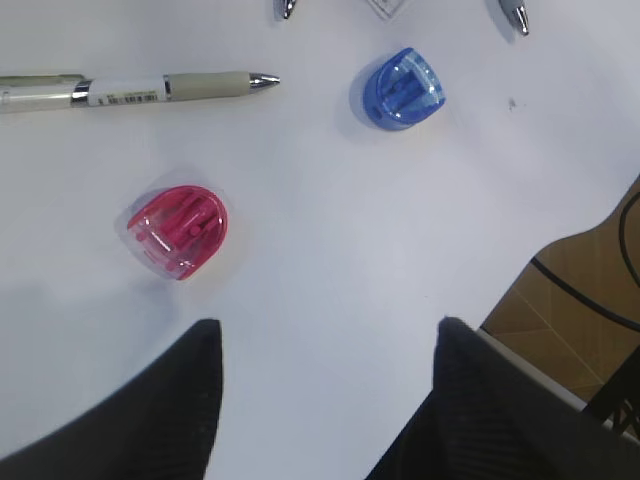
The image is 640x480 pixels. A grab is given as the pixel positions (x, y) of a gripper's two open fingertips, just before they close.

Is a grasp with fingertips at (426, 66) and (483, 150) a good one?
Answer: No

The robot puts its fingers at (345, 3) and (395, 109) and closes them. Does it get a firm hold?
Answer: No

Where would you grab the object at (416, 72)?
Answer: [[368, 48], [424, 142]]

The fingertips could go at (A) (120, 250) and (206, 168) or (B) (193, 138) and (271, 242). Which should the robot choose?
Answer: A

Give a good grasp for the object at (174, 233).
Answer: [[128, 185], [233, 264]]

